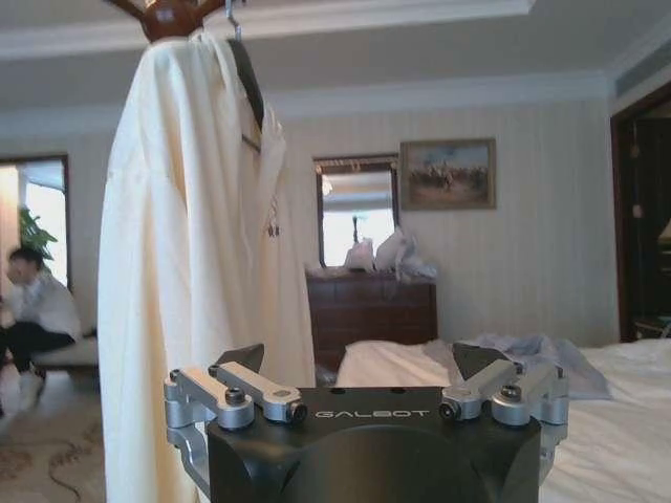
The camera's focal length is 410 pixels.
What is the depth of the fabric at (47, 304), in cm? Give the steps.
Actual size ≈ 33.8 cm
Edges: (41, 324), (56, 280)
Size in the image = √((56 − 41)² + (324 − 280)²) = 46 px
Distance from the camera = focal length × actual size ÷ size in the image = 410 × 33.8 ÷ 46 = 301.3 cm
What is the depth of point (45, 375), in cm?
308.2
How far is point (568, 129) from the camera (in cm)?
341.7
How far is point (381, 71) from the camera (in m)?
3.247
